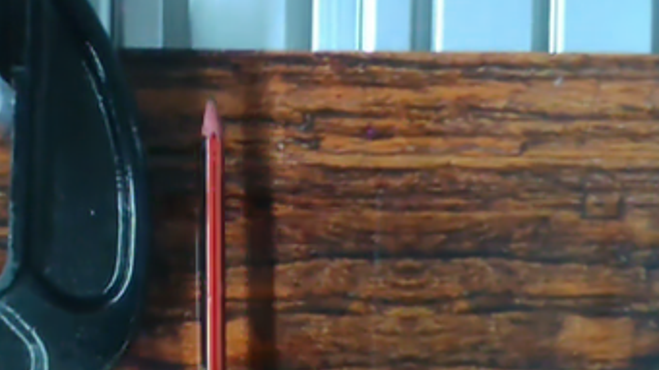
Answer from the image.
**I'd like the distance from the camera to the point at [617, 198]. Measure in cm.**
29.6 centimeters

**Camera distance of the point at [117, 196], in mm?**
251 millimeters

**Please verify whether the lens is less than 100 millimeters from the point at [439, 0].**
no

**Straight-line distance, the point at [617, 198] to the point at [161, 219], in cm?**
14.7 centimeters

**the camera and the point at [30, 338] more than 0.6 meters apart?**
no

